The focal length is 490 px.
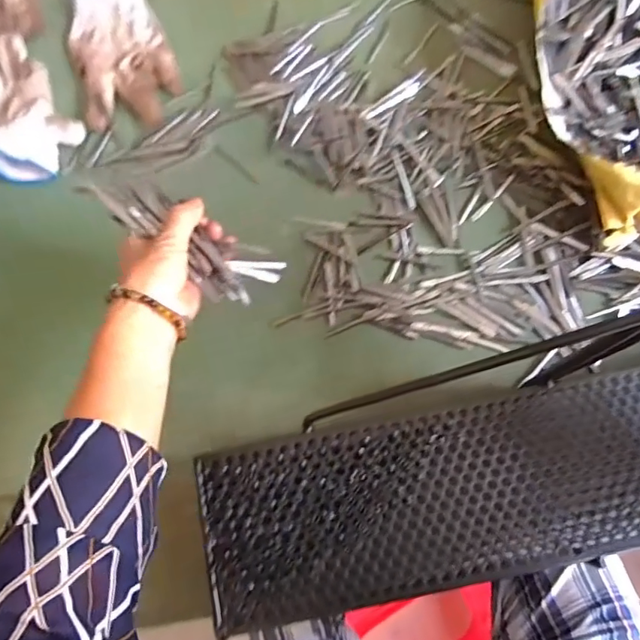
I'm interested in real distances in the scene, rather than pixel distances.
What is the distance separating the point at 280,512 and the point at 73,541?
15.6cm

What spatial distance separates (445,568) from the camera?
35.4 cm

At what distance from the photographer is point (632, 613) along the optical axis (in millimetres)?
437

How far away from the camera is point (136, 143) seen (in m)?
0.595

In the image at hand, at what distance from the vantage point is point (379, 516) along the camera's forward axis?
36.8 centimetres

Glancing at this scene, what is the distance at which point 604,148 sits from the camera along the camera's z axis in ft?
1.538

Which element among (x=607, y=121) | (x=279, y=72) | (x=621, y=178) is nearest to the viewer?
(x=621, y=178)

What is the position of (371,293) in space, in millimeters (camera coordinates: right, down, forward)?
(55, -24, 499)

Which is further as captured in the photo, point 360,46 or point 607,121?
point 360,46

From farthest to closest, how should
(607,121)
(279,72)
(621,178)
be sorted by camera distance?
1. (279,72)
2. (607,121)
3. (621,178)

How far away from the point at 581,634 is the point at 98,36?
834mm

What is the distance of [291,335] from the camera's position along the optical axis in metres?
0.495

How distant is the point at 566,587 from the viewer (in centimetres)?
45.3

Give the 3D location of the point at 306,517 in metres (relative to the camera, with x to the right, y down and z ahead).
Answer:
(-0.009, 0.158, 0.372)

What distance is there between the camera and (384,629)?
903 millimetres

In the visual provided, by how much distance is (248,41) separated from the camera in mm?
619

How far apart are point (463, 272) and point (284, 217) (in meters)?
0.199

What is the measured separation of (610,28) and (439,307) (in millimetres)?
335

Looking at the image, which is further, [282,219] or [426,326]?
[282,219]

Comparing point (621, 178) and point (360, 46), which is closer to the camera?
point (621, 178)

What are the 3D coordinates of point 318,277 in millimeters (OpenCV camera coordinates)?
(2, -40, 515)

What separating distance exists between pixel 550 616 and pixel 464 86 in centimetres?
57.6

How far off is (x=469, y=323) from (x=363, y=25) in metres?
0.381
